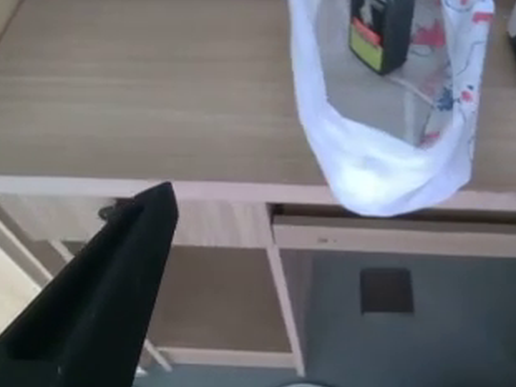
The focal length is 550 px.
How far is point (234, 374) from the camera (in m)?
1.122
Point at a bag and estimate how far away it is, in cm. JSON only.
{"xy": [402, 163], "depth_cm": 42.6}
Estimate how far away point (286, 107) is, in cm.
55.5
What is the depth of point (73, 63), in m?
0.593
